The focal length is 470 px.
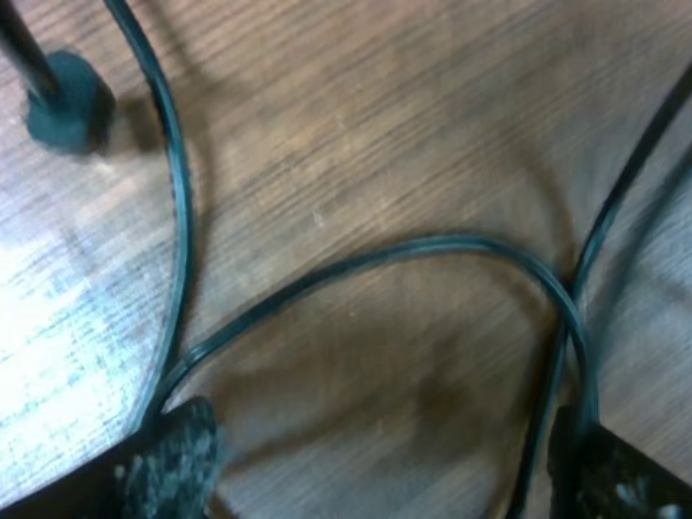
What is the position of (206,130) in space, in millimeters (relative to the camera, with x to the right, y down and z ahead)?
(-29, -27, 100)

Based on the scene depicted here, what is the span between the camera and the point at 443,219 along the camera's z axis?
0.103 m

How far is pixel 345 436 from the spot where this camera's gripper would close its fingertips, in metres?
0.012

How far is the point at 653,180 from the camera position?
0.106m

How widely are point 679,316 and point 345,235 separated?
8.4 centimetres

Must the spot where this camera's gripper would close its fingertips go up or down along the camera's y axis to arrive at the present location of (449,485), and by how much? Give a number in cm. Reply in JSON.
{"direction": "down", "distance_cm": 1.8}

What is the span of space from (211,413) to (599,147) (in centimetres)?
10.5

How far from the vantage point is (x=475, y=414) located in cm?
10.5

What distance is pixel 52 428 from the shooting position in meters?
0.100

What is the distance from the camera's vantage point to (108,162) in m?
0.099

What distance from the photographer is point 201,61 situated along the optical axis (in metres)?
0.100

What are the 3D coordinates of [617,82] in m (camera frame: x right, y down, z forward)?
(0.064, -0.042, 0.105)

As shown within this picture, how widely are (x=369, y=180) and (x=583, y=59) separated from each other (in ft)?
0.191

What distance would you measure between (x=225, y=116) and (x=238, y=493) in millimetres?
80

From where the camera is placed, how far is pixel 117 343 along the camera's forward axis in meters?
0.100

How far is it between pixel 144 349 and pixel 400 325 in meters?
0.054

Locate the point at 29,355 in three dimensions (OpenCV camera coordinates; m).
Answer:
(-0.063, 0.019, 0.099)

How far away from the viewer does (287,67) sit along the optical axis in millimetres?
101

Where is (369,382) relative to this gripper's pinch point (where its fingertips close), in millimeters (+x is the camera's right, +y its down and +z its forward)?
(-2, -7, 8)

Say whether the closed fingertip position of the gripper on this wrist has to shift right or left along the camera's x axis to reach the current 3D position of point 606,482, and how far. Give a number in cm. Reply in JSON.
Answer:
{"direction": "right", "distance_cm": 3.3}

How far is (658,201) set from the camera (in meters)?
0.106

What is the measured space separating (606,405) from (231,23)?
121 mm
